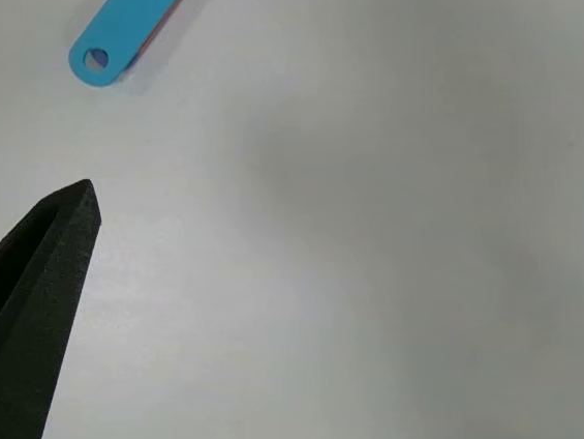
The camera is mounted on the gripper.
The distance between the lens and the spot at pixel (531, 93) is 0.29 m.
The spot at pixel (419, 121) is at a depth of 0.28 m.
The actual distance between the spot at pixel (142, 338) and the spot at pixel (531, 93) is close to 0.20 m.
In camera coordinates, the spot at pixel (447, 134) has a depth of 0.29 m.
